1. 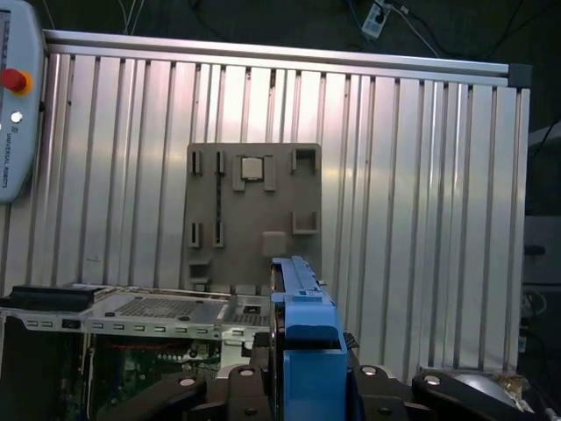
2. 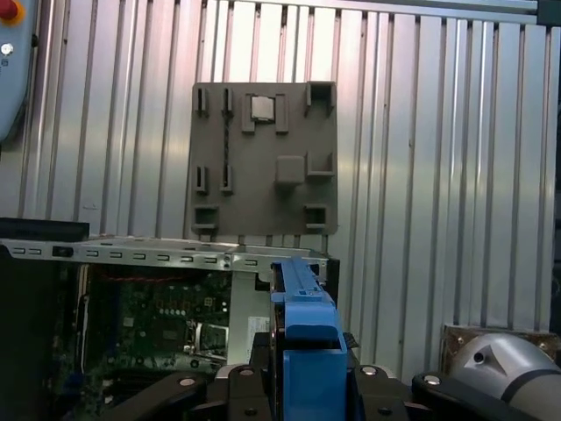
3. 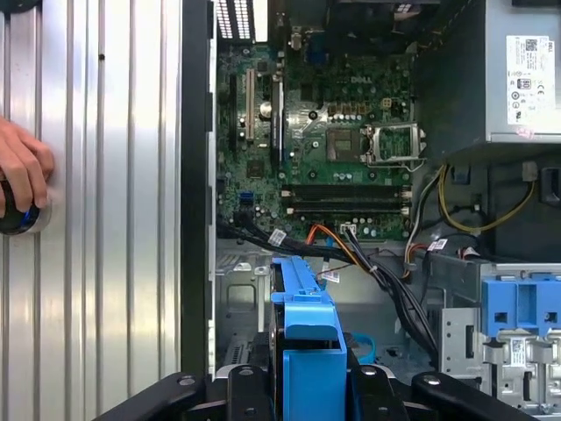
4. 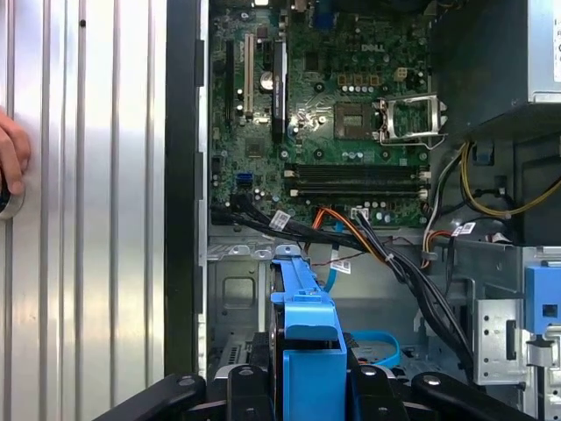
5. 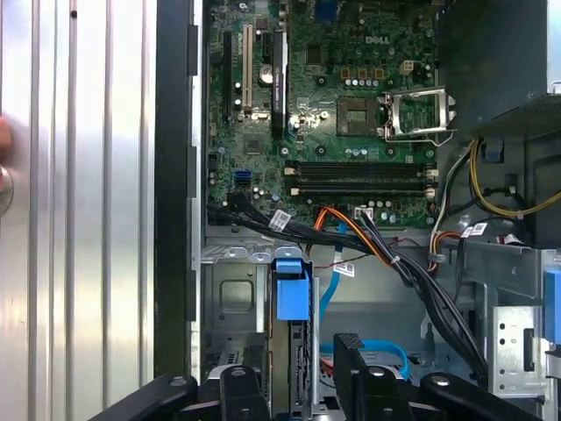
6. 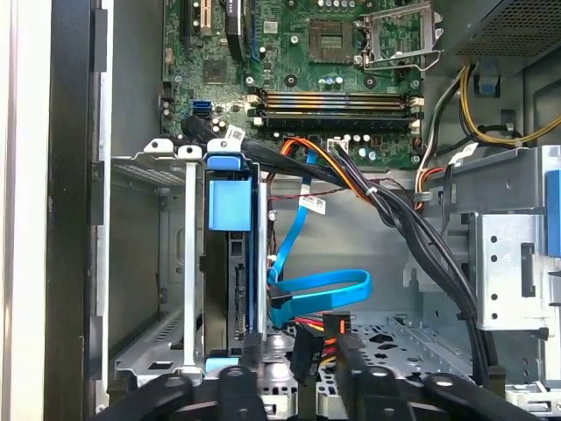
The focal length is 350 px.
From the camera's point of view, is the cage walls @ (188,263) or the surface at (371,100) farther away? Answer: surface at (371,100)
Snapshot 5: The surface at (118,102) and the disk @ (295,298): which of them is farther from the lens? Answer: surface at (118,102)
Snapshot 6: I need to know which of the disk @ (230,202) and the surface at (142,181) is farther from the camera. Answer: surface at (142,181)
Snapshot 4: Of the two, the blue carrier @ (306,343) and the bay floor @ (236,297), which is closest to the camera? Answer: blue carrier
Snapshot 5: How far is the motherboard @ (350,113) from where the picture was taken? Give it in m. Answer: 0.371
